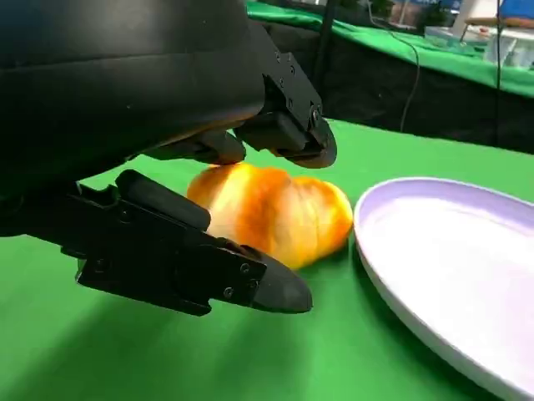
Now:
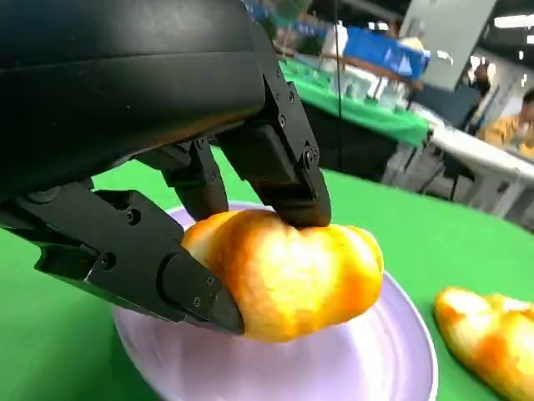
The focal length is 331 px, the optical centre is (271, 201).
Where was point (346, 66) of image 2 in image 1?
[504, 30]
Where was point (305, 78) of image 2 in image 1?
[451, 51]
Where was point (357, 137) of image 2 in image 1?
[520, 111]
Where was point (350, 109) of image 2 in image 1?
[512, 78]
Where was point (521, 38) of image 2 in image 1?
out of view
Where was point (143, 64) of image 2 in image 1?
on the gripper
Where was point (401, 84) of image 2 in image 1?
out of view
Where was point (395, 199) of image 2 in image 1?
out of view
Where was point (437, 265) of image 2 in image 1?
out of view
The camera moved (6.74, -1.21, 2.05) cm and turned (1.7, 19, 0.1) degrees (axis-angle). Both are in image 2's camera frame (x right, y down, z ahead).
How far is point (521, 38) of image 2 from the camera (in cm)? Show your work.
Match in image 1: out of view, so can't triangulate
Depth ≈ 430.0 cm
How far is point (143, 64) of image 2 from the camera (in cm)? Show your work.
Match in image 1: it moves with the camera, so can't triangulate
Depth ≈ 6.1 cm
